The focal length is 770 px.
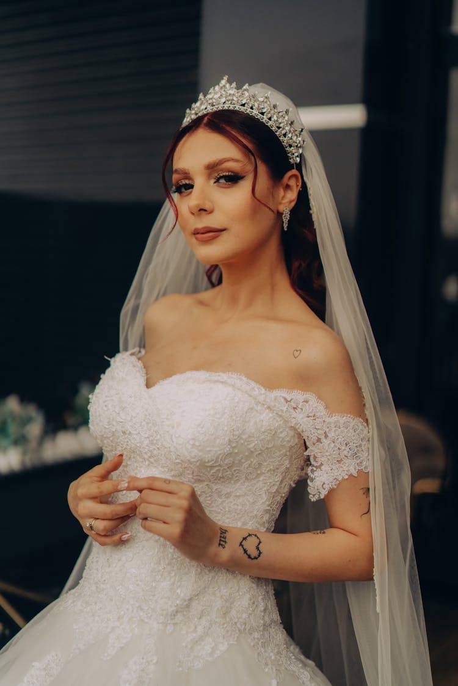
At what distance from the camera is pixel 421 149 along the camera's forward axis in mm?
4422

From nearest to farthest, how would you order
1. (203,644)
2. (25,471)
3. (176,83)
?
(203,644), (25,471), (176,83)

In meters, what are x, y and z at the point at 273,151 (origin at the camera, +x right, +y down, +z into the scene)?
(0.10, -0.44, 1.76)

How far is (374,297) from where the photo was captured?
13.5 ft

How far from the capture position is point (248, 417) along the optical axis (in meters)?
1.66

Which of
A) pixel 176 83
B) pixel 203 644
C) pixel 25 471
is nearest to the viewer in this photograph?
pixel 203 644

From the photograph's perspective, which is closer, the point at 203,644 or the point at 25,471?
the point at 203,644

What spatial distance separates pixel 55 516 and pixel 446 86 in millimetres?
3297

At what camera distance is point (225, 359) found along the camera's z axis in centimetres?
179

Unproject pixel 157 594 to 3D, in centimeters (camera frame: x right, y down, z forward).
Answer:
(-15, 54, 165)

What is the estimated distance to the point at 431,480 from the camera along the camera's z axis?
11.3ft

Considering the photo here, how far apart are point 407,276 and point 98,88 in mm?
2292

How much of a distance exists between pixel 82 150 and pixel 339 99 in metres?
1.94

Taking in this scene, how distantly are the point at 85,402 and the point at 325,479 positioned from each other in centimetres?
319

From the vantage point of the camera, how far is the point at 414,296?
450 centimetres

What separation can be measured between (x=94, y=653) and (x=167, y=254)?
1.07m

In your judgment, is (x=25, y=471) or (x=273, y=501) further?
(x=25, y=471)

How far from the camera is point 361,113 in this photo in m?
3.78

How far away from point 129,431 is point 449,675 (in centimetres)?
242

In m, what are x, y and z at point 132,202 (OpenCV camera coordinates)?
(-0.63, -0.92, 5.02)

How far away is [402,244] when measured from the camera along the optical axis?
4441 mm

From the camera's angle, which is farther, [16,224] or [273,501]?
[16,224]

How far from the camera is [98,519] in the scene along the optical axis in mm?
1684
